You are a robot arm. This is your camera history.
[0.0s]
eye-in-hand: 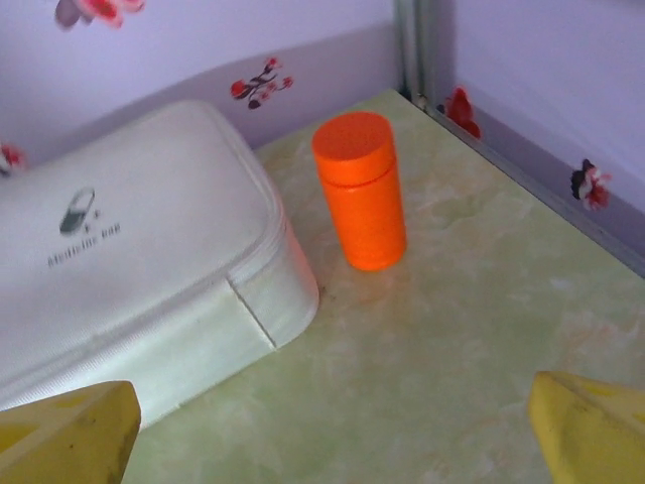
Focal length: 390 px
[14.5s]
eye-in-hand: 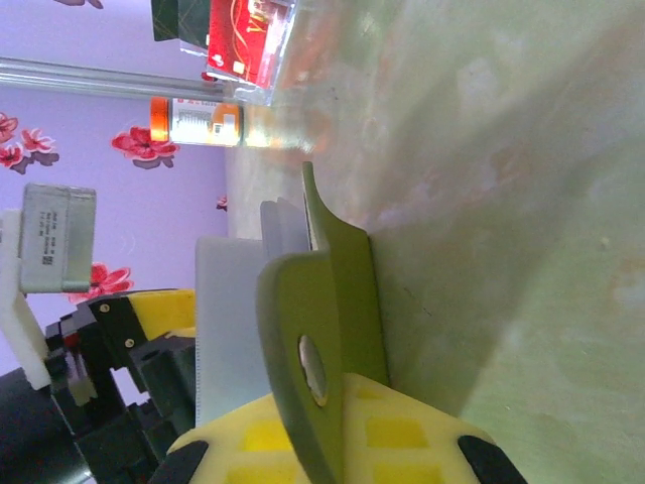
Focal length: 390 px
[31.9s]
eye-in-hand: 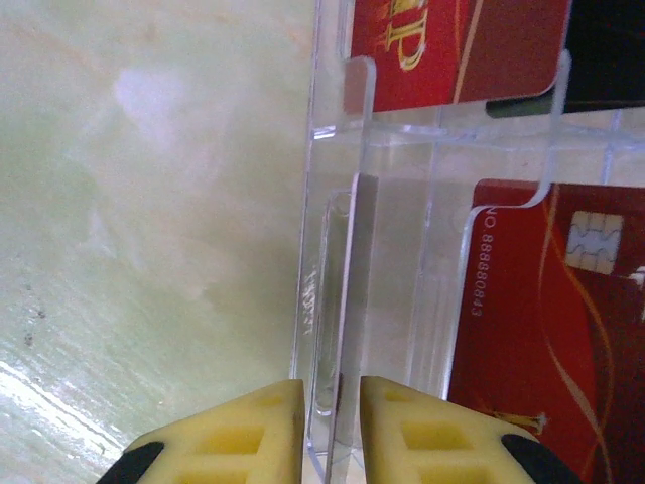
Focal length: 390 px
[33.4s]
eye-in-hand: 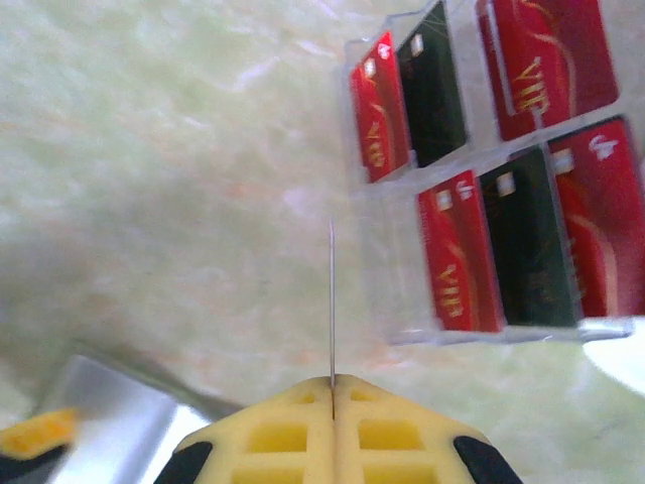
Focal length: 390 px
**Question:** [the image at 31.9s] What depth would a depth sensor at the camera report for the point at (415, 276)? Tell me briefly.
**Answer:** It's about 0.122 m away.

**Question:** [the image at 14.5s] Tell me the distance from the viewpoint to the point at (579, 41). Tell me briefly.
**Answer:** Close to 0.078 m.

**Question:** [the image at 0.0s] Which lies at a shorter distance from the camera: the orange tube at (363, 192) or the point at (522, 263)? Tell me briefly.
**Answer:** The orange tube at (363, 192), it seems.

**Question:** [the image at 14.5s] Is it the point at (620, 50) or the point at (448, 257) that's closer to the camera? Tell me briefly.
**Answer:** I'd say the point at (620, 50).

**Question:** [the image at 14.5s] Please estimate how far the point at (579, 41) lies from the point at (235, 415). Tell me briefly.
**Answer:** Roughly 0.099 m.

